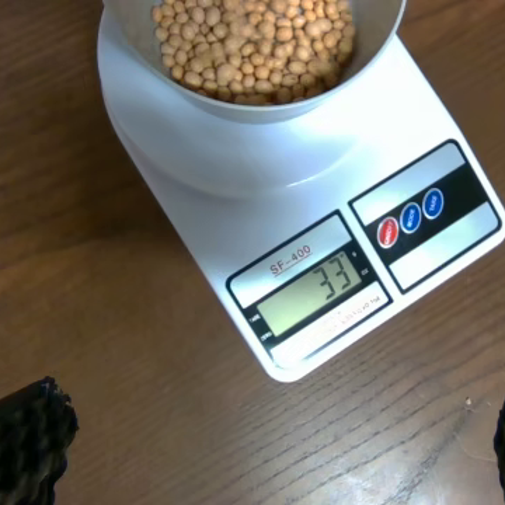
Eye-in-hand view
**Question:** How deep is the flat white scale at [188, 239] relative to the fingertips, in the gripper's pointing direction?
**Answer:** around 12.9 cm

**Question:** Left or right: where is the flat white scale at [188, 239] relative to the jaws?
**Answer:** left

